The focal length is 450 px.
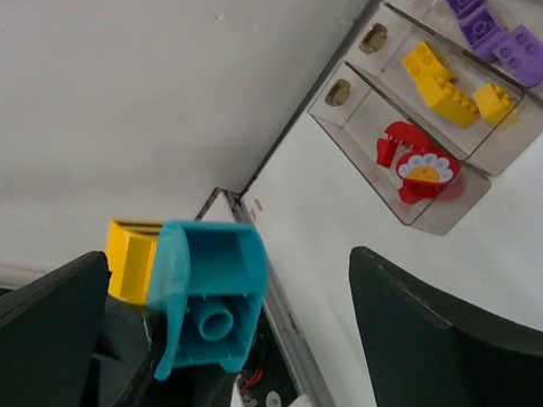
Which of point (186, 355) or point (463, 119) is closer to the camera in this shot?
point (186, 355)

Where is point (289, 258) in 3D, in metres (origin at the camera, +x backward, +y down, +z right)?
(-0.656, 0.079, 0.025)

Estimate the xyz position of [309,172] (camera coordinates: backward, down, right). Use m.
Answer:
(-0.664, -0.045, 0.055)

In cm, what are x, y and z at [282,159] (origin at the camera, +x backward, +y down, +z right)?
(-72.5, -7.1, 1.7)

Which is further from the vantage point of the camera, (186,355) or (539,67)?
(539,67)

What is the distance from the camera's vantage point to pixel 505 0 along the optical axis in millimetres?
479

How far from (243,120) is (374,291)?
2.230 feet

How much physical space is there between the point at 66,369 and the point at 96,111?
610 mm

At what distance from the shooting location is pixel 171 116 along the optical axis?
0.714 meters

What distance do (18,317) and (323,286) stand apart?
20.62 inches

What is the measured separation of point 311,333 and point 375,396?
1.578ft

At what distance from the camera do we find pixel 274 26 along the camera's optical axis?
688 millimetres

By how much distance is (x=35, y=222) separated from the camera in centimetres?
73.3

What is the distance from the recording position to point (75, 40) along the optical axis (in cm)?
58.0

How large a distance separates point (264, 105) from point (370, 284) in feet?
2.224

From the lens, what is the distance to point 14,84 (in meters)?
0.581

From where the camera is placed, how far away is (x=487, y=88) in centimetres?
43.6

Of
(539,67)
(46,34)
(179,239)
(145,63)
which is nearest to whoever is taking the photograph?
(179,239)

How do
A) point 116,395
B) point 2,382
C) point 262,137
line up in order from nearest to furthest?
point 2,382, point 116,395, point 262,137

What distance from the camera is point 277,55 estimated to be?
0.722 meters

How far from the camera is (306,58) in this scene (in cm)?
74.8

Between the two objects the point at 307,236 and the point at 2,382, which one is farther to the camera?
the point at 307,236

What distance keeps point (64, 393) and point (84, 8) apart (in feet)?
1.877
